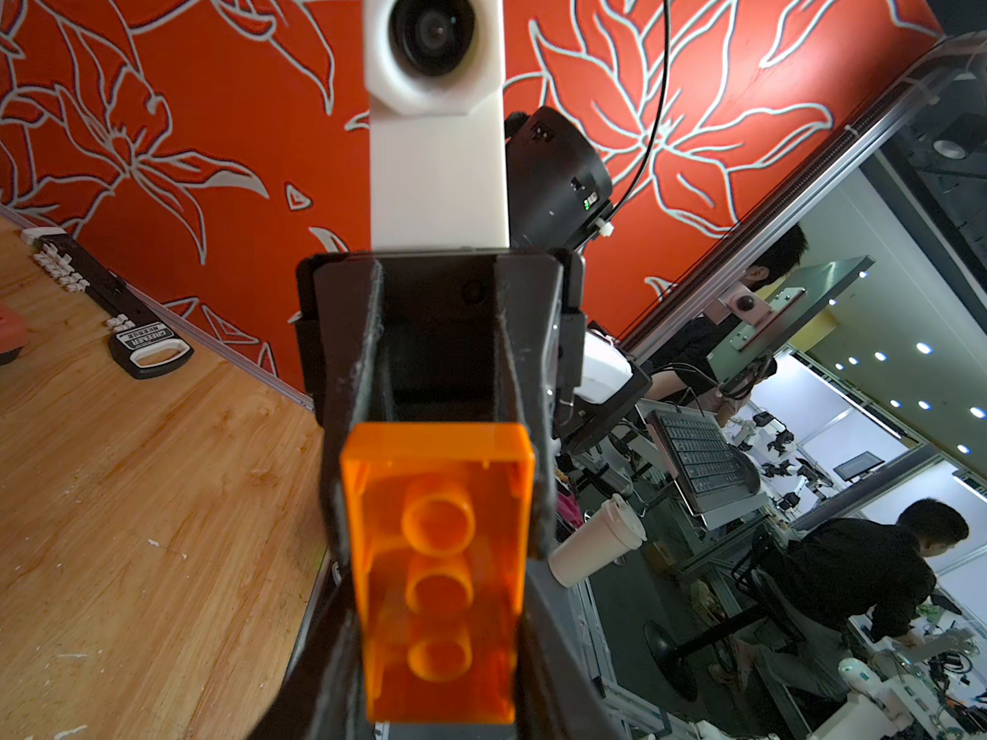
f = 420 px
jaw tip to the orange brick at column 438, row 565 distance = 0.025 metres
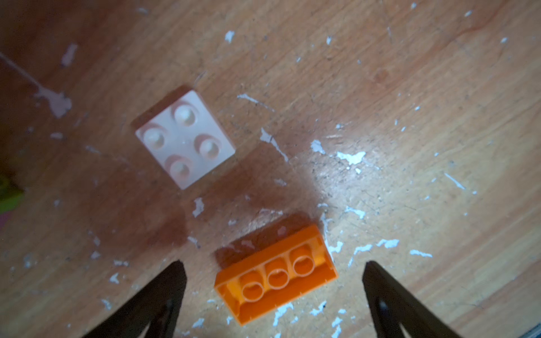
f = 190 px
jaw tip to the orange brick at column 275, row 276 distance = 0.018 metres
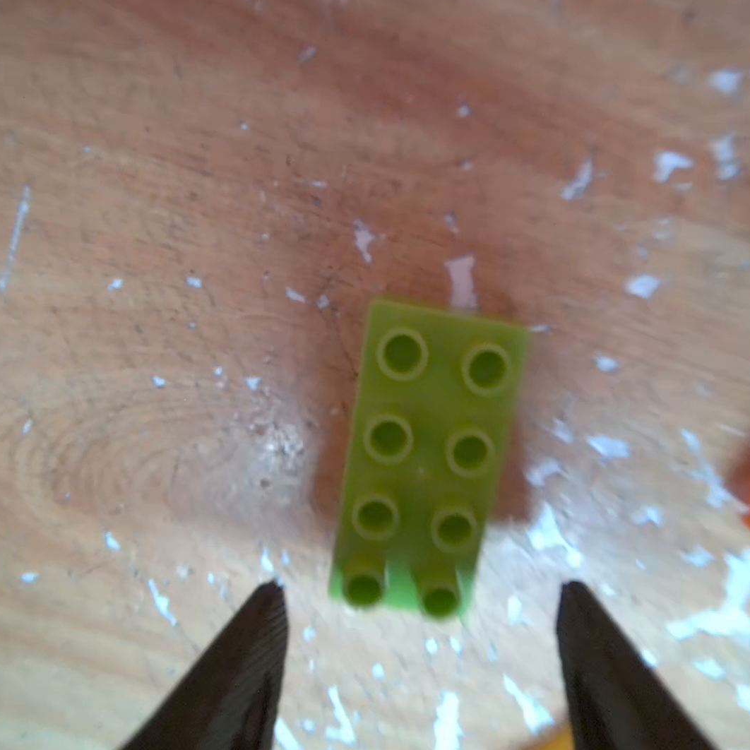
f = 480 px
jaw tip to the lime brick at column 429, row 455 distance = 0.029 metres
